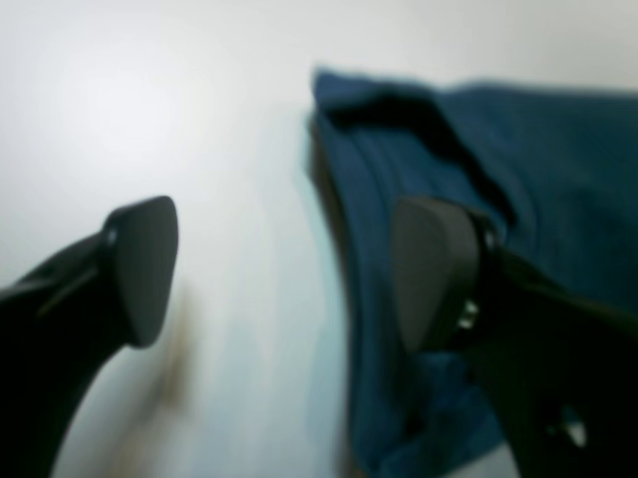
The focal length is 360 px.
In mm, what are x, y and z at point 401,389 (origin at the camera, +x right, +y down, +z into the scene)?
(30, 56, 136)

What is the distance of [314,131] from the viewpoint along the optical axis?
175 mm

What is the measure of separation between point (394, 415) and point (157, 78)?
0.555ft

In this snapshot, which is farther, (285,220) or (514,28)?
(514,28)

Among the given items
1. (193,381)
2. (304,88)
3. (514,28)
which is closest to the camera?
(193,381)

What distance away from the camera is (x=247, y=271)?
0.478 feet

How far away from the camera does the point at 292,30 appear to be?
187mm

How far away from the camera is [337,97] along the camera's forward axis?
14.7cm

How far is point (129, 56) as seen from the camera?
0.498 feet

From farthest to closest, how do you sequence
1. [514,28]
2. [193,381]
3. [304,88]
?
[514,28] > [304,88] > [193,381]

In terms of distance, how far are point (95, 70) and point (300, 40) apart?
99 millimetres

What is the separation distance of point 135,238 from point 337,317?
99 millimetres

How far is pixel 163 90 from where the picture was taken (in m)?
0.15

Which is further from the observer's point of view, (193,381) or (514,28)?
(514,28)

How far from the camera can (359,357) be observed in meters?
0.15

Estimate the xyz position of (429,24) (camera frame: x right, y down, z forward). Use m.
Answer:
(0.066, -0.129, 0.224)

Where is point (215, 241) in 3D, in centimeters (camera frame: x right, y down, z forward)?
(-4.2, 0.1, 14.4)

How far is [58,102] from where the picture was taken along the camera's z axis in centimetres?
13.7

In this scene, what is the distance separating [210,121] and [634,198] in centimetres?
20.7

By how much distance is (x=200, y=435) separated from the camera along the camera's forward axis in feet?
0.41

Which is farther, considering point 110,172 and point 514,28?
point 514,28

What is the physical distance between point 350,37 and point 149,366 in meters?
0.19

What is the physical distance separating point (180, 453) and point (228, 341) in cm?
4.1
